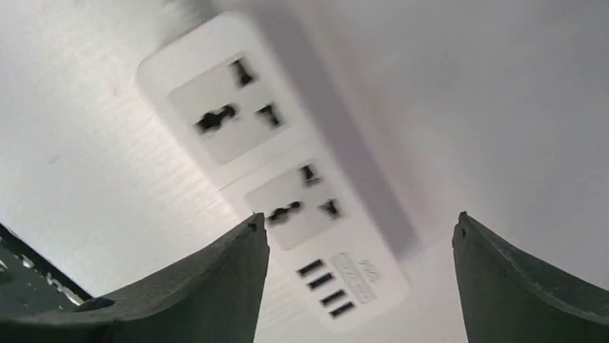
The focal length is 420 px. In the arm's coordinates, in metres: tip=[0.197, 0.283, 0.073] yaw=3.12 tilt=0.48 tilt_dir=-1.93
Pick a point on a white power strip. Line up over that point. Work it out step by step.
White power strip: pixel (269, 135)
Where the gripper would land: (347, 178)
Error right in the picture ≈ -0.030 m
Error up in the picture ≈ 0.022 m
Picture right, in the arm's axes = (cos(yaw), sin(yaw)) = (cos(3.12), sin(3.12)) = (-1.000, 0.022)
Picture up, in the arm's axes = (-sin(yaw), cos(yaw)) = (-0.022, -1.000)
Move = error right * picture right + error up * picture up = -0.030 * (-1.000, 0.022) + 0.022 * (-0.022, -1.000) = (0.030, -0.023) m
Target = tip + move = (0.197, 0.283) + (0.030, -0.023) = (0.227, 0.260) m
Distance to move = sqrt(0.030^2 + (-0.023)^2) = 0.038 m
Lined up before the move (within 0.02 m)? 0.038 >= 0.02, so no
